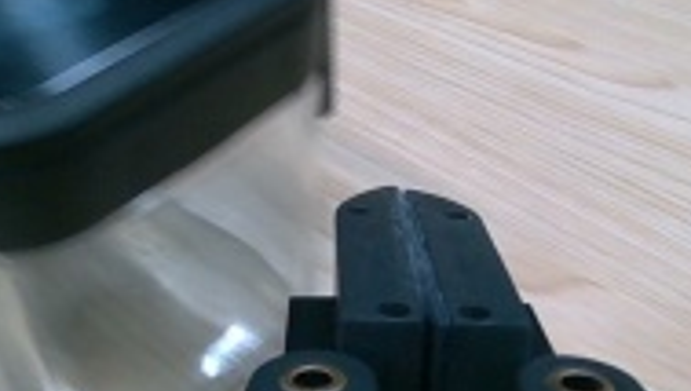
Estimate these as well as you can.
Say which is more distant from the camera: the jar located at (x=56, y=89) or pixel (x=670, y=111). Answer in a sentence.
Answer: In terms of distance to the camera, between the jar located at (x=56, y=89) and pixel (x=670, y=111) the larger belongs to pixel (x=670, y=111).
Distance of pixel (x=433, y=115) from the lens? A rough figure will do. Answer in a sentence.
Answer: The estimated depth of pixel (x=433, y=115) from the camera is 238 millimeters.
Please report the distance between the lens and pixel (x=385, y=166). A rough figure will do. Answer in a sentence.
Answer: The depth of pixel (x=385, y=166) is 219 millimeters.
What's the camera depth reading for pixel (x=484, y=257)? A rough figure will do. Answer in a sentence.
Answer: From the viewpoint of this photo, pixel (x=484, y=257) is 93 millimeters away.
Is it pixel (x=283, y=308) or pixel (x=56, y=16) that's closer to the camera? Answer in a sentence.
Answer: Checking pixel (x=283, y=308) against pixel (x=56, y=16), the one with less depth is pixel (x=56, y=16).
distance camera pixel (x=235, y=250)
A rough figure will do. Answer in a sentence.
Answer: Judging by eye, pixel (x=235, y=250) is 194 millimeters from the camera.
